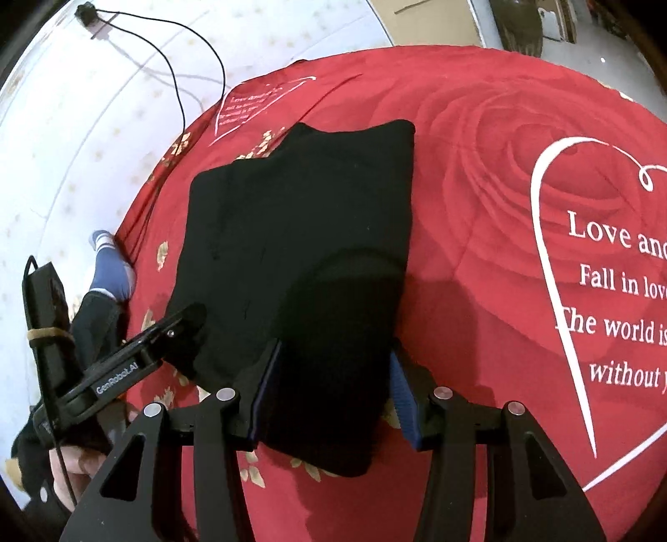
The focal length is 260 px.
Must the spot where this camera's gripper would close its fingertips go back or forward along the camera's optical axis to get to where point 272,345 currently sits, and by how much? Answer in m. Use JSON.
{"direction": "back", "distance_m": 0.019}

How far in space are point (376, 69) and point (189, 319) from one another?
333mm

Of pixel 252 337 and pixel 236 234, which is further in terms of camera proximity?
pixel 236 234

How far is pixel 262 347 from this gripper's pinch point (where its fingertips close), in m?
0.041

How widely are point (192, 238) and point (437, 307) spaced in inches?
7.95

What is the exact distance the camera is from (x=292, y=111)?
10.63 inches

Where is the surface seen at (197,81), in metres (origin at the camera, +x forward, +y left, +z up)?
(0.369, 0.287, 0.428)

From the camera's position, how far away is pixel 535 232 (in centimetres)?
9.7

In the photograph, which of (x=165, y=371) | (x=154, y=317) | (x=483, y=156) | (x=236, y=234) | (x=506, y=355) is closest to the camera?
(x=506, y=355)

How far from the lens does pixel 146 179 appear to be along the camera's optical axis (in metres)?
0.421

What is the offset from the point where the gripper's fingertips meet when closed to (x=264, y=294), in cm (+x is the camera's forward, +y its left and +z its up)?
(1.7, 4.0, 2.8)

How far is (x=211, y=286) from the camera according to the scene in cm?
17.4

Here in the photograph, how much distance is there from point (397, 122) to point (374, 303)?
0.120 metres

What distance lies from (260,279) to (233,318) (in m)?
0.032

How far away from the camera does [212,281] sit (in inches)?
6.88

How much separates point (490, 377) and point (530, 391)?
0.022 meters

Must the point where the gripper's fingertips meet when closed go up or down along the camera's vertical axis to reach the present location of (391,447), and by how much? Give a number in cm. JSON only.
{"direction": "down", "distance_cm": 4.3}

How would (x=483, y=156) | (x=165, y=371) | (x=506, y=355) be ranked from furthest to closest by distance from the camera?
(x=165, y=371) → (x=483, y=156) → (x=506, y=355)

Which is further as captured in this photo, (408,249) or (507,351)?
(408,249)

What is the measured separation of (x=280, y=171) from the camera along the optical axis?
0.174 m

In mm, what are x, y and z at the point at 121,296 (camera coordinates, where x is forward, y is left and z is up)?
(349, 377, -29)

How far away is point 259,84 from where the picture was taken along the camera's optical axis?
15.90 inches

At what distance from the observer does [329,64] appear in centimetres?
35.3

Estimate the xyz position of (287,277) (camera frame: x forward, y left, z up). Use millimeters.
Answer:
(141, 24, 1)

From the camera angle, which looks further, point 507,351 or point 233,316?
point 233,316

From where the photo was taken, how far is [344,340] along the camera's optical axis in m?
0.115

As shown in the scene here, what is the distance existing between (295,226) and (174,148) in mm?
478
